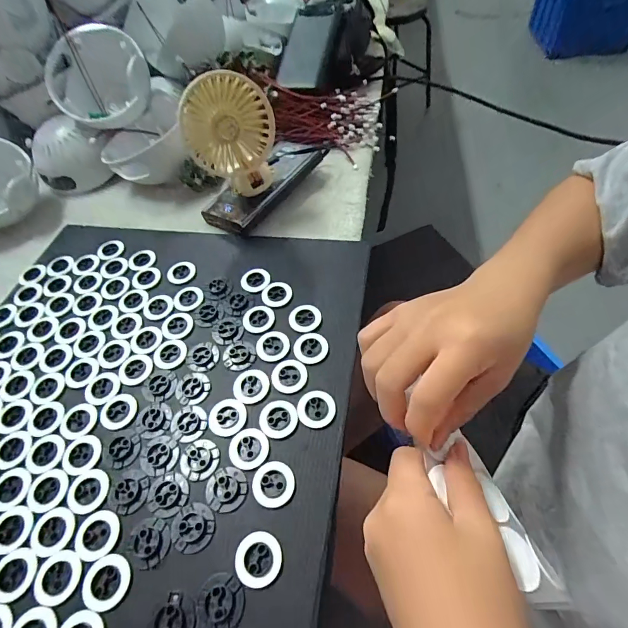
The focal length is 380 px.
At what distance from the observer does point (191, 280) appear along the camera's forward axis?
1.226 feet

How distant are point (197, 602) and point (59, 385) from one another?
0.670ft

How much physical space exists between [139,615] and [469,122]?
4.362 feet

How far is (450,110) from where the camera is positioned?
106.6 cm

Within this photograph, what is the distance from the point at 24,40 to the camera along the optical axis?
1.378 ft

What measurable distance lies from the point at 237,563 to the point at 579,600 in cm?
22.0

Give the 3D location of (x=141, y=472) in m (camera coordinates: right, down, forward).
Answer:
(-0.122, 0.112, 0.266)

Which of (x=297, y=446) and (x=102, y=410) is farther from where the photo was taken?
(x=102, y=410)

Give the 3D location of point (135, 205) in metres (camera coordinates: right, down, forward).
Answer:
(-0.213, -0.130, 0.450)

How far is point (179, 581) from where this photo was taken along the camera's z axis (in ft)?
0.74

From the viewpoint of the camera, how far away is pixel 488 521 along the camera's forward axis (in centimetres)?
18.0

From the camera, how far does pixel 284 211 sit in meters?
0.42

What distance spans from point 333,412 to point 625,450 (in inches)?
6.93

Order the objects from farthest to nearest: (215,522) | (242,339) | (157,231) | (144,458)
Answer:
(157,231) > (242,339) > (144,458) > (215,522)

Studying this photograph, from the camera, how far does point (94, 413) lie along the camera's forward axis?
0.30 metres

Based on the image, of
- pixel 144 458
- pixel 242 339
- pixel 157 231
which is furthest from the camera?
pixel 157 231

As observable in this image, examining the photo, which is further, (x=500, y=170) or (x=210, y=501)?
(x=500, y=170)

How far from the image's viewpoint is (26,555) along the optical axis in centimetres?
24.2

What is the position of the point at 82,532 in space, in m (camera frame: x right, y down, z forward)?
(-0.151, 0.142, 0.246)

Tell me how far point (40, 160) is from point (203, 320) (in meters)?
0.34

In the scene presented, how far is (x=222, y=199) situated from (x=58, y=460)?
297mm

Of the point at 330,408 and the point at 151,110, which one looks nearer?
the point at 330,408

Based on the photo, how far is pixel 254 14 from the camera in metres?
0.64
